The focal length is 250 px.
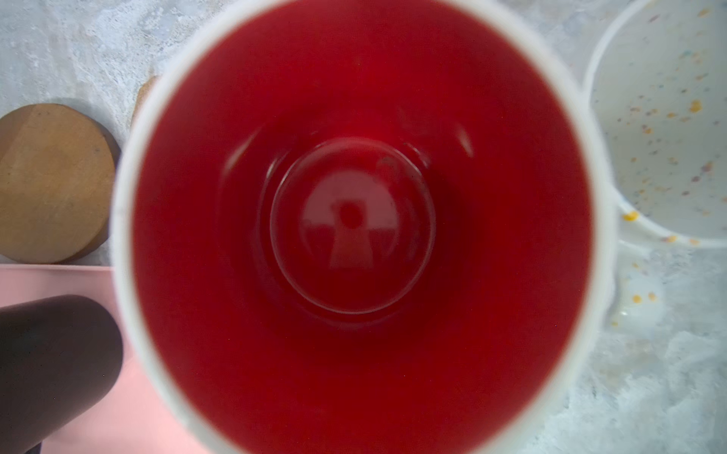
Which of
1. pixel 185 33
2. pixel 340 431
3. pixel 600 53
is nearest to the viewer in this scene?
pixel 340 431

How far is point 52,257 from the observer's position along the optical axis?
182 millimetres

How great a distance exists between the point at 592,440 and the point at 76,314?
0.37m

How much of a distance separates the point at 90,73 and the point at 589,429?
0.45 m

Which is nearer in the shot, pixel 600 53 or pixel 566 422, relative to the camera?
pixel 600 53

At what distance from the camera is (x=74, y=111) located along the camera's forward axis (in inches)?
7.29

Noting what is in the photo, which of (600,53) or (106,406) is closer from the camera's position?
(600,53)

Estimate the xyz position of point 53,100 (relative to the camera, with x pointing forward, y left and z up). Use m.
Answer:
(0.197, 0.224, 0.092)

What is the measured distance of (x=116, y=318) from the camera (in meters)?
0.19

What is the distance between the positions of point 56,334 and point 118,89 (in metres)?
0.17

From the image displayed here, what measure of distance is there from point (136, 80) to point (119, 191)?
0.714 feet

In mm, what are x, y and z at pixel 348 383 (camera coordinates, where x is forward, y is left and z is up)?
(79, -2, -45)

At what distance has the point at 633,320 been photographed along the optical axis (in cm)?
9.5

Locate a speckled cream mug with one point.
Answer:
[661,117]

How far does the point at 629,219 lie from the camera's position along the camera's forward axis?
0.09 metres

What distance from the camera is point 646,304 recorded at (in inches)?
3.67

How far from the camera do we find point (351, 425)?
0.06m

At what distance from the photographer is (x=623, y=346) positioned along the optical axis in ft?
0.60
